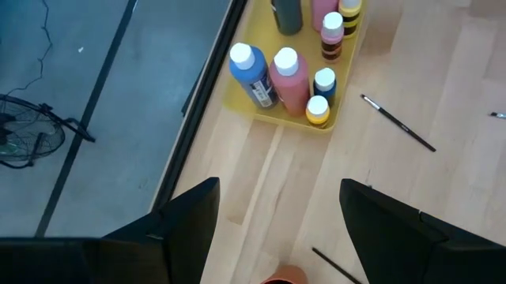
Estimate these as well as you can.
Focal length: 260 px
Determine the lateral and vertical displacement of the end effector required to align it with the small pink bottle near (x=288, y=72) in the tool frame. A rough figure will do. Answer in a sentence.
It's 3 centimeters right and 3 centimeters up in the gripper's frame.

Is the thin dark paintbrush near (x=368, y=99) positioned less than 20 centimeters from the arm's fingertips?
No

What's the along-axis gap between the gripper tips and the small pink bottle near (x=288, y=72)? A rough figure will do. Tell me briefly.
Around 22 centimeters forward.

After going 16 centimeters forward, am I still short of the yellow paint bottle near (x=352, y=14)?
Yes

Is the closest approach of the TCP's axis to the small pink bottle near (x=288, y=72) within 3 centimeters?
No

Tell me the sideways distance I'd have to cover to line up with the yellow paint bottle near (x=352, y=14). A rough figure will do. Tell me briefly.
Looks like 14 centimeters right.

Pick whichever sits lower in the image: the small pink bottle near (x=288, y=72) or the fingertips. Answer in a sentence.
The fingertips are lower in the image.

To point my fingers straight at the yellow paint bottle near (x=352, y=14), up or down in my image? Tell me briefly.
In the picture, up.

